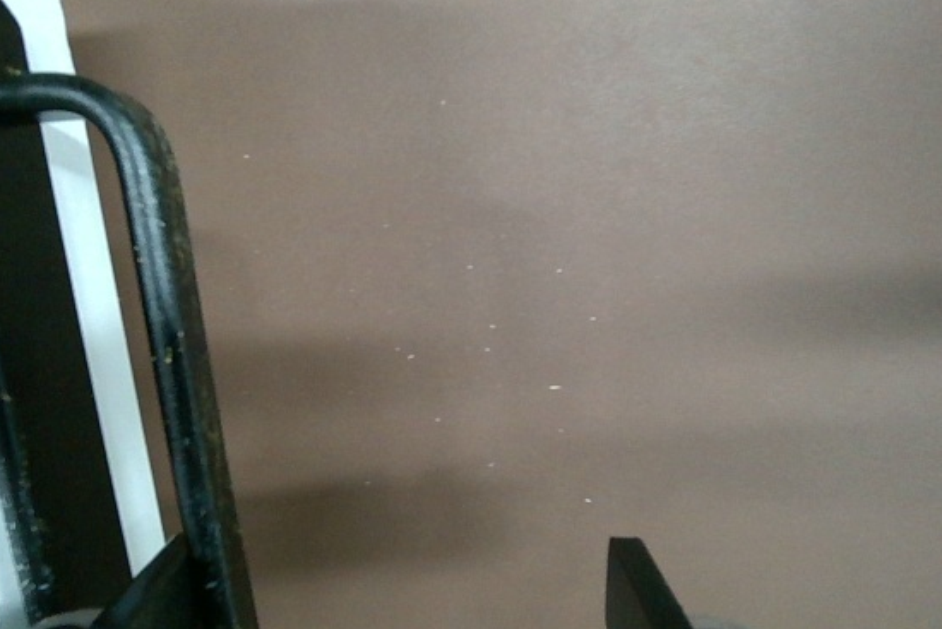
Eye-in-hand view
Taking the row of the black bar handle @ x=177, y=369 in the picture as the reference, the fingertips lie below it.
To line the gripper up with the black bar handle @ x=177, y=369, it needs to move 0.04 m to the left.
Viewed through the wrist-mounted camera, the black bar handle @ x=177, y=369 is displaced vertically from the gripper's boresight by 0.06 m up.
